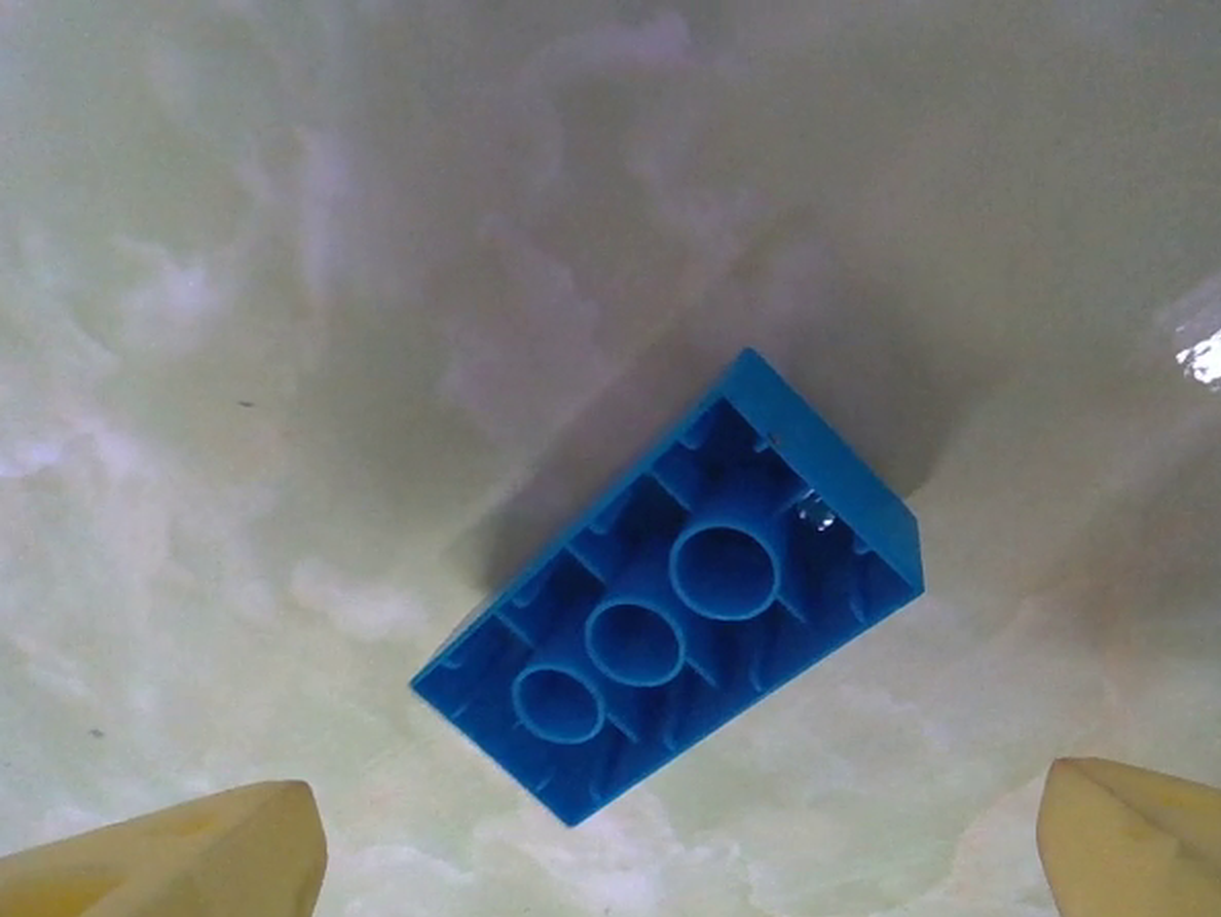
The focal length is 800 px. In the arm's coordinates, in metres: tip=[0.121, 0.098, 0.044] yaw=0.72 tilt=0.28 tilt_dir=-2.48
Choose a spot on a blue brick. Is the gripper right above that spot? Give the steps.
Blue brick: pixel (673, 576)
Spot straight below the gripper: (704, 736)
Error right in the image ≈ -0.004 m
Error up in the image ≈ 0.025 m
Image right, in the arm's axes = (cos(yaw), sin(yaw)) = (cos(0.72), sin(0.72)) = (0.752, 0.659)
Image up, in the arm's axes = (-sin(yaw), cos(yaw)) = (-0.659, 0.752)
Move = error right * image right + error up * image up = -0.004 * (0.752, 0.659) + 0.025 * (-0.659, 0.752) = (-0.019, 0.016) m
New position = tip + move = (0.121, 0.098) + (-0.019, 0.016) = (0.102, 0.114) m
Distance to move = sqrt((-0.019)^2 + 0.016^2) = 0.025 m
Lined up (within 0.02 m)? 0.025 >= 0.02, so no
